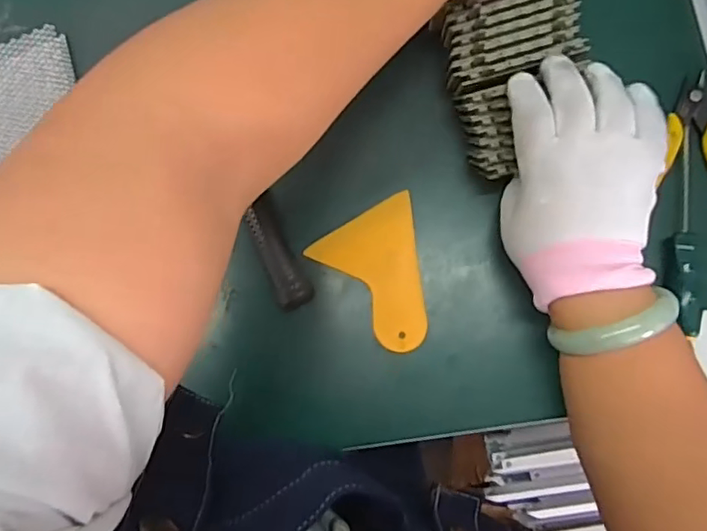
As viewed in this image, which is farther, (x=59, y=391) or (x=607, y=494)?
(x=607, y=494)

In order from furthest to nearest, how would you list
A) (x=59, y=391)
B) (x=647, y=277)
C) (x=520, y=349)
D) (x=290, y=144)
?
(x=520, y=349)
(x=647, y=277)
(x=290, y=144)
(x=59, y=391)

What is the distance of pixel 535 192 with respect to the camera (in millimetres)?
340

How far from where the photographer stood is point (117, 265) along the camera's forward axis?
201 mm

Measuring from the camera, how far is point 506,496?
1.750 ft

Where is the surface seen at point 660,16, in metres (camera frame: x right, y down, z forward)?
(0.216, -0.175, 0.410)

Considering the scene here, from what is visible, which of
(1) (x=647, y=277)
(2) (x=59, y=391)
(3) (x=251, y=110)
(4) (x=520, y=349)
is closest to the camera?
(2) (x=59, y=391)

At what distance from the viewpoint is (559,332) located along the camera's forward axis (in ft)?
1.143

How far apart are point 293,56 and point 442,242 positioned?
0.197m

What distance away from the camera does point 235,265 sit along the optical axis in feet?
1.387

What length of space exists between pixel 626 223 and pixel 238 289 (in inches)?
10.27

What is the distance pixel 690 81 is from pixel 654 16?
5.3 centimetres

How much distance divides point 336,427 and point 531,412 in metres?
0.132

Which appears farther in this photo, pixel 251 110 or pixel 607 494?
pixel 607 494

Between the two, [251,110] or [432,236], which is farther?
[432,236]

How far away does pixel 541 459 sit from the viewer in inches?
20.80

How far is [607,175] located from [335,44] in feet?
0.561

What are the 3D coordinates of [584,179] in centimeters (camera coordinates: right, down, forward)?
(13.2, -4.9, 33.1)

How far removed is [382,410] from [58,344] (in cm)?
26.7

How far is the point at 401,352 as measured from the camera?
404mm

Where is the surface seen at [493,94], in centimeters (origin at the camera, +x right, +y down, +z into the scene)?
(9.2, -11.2, 38.0)

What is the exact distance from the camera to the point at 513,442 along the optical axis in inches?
20.77

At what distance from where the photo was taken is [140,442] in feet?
0.641
